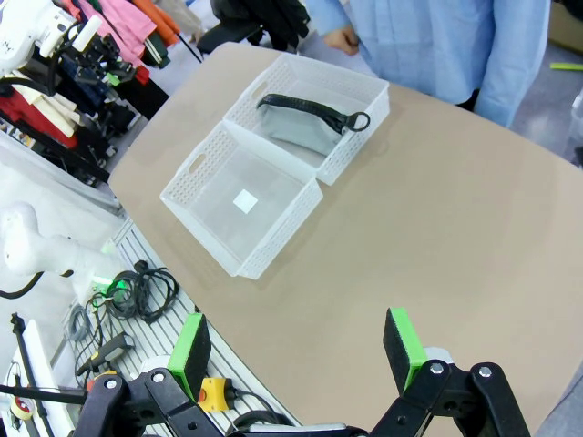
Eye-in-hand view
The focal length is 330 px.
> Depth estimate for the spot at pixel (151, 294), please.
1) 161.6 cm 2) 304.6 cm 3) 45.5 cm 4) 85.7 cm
4
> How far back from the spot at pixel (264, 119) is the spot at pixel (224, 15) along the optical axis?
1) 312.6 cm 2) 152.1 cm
2
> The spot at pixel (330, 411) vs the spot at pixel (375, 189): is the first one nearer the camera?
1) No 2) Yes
2
